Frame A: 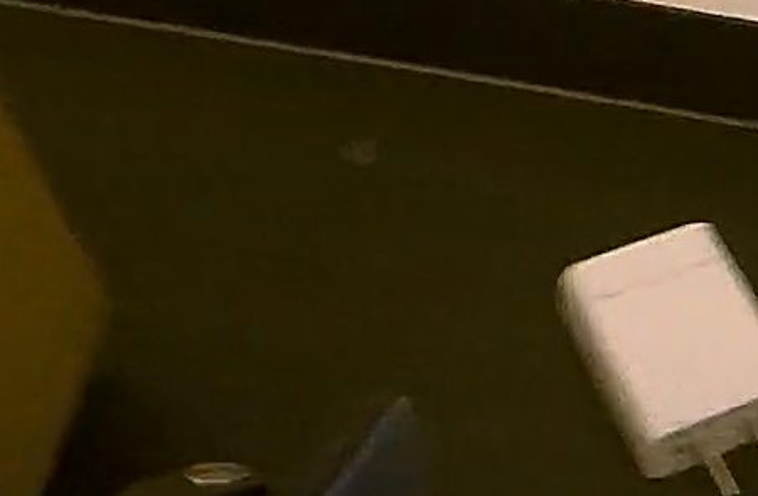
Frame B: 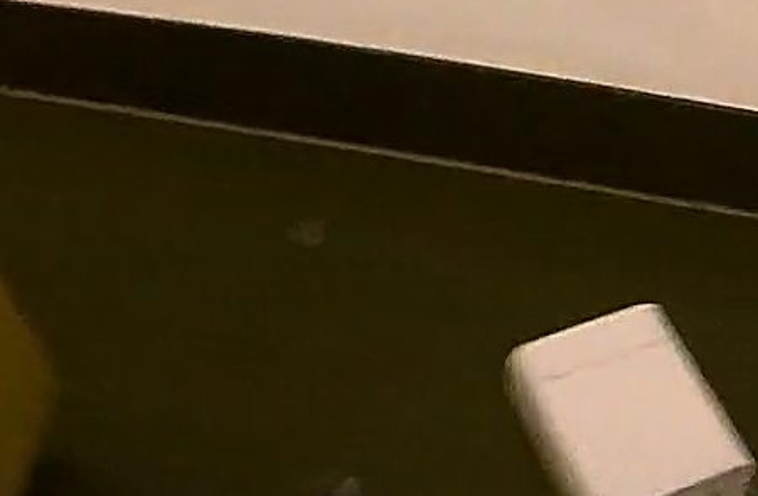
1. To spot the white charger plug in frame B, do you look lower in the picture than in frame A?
yes
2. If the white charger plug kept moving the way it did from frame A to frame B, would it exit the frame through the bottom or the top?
the bottom
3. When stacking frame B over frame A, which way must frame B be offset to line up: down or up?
up
